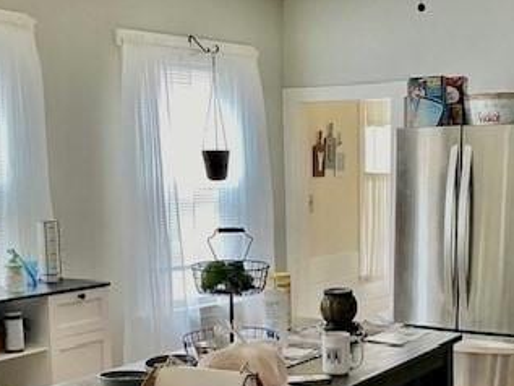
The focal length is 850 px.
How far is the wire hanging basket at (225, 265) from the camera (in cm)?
270.7
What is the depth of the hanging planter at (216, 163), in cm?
419.9
